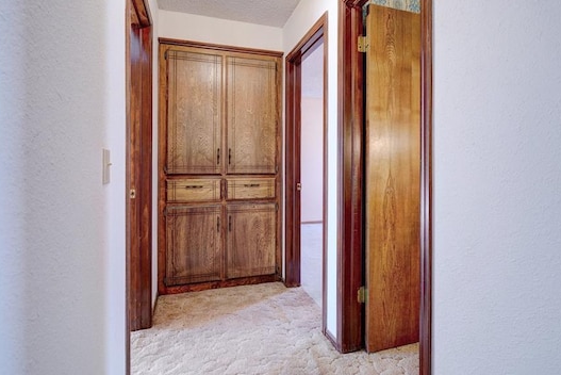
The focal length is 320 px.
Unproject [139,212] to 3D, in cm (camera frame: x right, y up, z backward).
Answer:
(-96, -17, -229)

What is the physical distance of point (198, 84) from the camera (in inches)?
116

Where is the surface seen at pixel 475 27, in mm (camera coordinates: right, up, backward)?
(639, 526, -1019)

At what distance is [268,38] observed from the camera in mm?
3154

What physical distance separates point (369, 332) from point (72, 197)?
1780 millimetres

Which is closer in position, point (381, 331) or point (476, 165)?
point (476, 165)

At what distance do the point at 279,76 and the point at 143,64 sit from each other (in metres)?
1.31

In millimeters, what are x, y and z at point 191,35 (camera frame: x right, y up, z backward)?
(-806, 1379, -2940)

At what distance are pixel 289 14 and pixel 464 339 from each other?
2797 millimetres

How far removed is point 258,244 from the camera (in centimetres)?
319

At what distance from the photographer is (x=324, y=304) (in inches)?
87.2

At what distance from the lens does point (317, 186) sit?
6.93 m

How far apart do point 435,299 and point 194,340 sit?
159cm

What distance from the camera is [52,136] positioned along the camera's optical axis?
0.71 m

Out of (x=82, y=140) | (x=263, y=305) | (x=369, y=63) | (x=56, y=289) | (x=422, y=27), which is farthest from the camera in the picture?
(x=263, y=305)

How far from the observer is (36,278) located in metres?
0.66

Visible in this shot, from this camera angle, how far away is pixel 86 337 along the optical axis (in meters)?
0.94

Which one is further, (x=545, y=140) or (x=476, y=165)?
(x=476, y=165)

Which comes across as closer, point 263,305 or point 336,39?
point 336,39

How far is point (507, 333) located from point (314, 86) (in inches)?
213

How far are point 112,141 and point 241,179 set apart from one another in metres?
1.95

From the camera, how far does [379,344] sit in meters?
2.00

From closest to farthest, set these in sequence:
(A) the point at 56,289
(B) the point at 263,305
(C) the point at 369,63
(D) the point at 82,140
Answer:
(A) the point at 56,289 < (D) the point at 82,140 < (C) the point at 369,63 < (B) the point at 263,305
